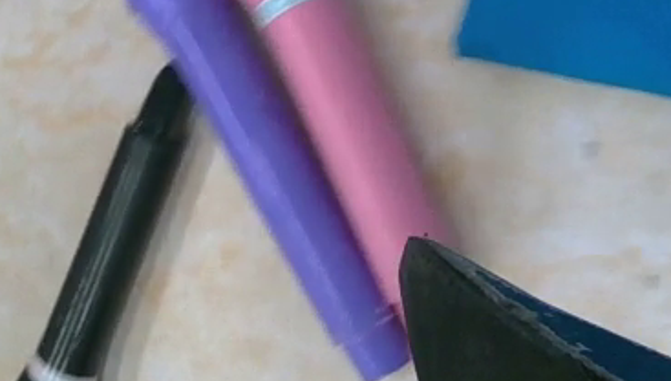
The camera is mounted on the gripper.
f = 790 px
**Question:** What is the depth value of pixel column 30, row 54?
(A) 18.6 cm (B) 28.1 cm (C) 42.4 cm (D) 12.3 cm
**Answer:** C

**Question:** How long would a straight line from pixel column 57, row 19 to pixel column 53, row 244 be?
(A) 12.6 cm (B) 26.7 cm (C) 119.0 cm (D) 56.4 cm
**Answer:** A

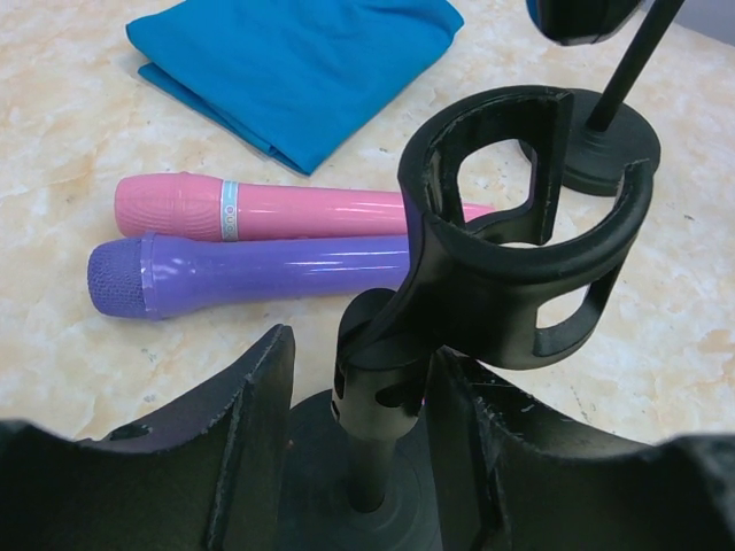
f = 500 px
**Question:** What is the depth value of pixel column 15, row 387?
(A) 52.6 cm (B) 12.4 cm (C) 25.5 cm
**Answer:** C

**Question:** How long would a straight line from pixel column 273, row 114 to pixel column 15, row 387 be?
(A) 14.9 cm (B) 24.2 cm
**Answer:** B

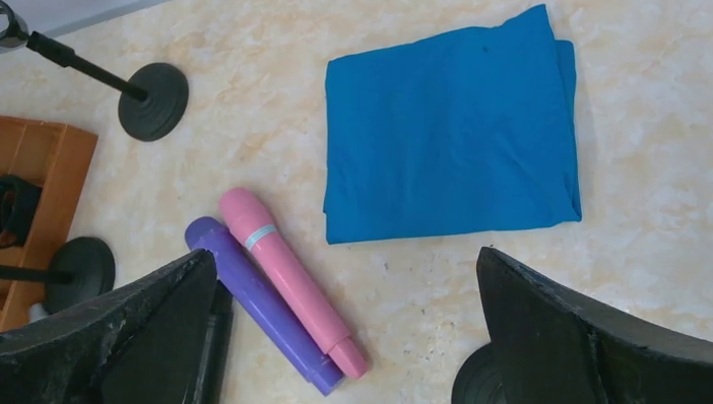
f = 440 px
**Question:** What is the depth value of pixel column 605, row 130?
(A) 23.5 cm (B) 39.0 cm
**Answer:** B

**Question:** How long would a straight line from pixel column 570, row 64 to pixel column 107, row 128 be?
(A) 194.3 cm (B) 60.5 cm (C) 108.4 cm
**Answer:** B

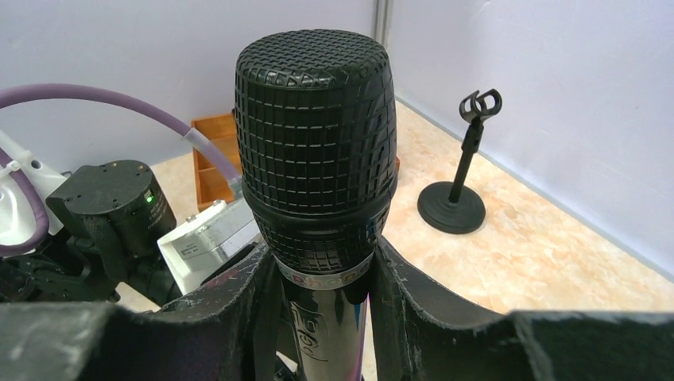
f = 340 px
**Question:** What is the depth value of pixel column 87, row 113?
(A) 94.8 cm (B) 60.7 cm
**Answer:** B

**Question:** How long would a straight line from pixel column 140, row 245 to pixel column 87, row 113 be?
(A) 25.1 cm (B) 50.5 cm
**Answer:** B

